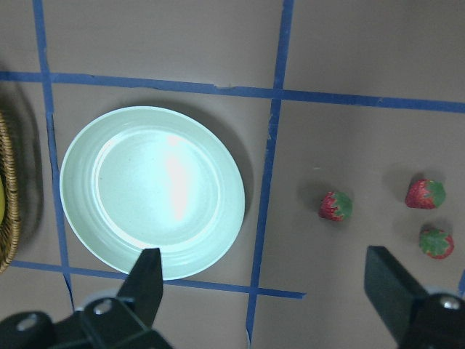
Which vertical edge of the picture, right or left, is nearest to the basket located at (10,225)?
Left

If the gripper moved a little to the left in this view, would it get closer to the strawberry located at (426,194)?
No

